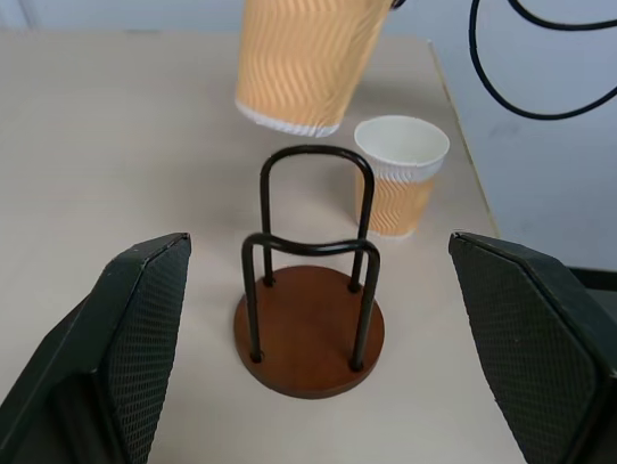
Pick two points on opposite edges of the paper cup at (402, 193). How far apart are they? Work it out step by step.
Real span ≈ 9.9 cm
Edge pixels: (402, 116), (402, 236)
Apparent span = 236 - 116 = 120 px
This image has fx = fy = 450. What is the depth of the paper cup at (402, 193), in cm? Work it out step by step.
Distance = focal length · real span / apparent span = 450 · 9.9 / 120 = 37.1 cm
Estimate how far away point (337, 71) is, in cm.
22.0
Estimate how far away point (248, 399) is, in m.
0.283
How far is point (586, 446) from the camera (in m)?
0.061
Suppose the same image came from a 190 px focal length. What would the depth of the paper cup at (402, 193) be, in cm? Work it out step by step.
Distance = focal length · real span / apparent span = 190 · 9.9 / 120 = 15.7 cm
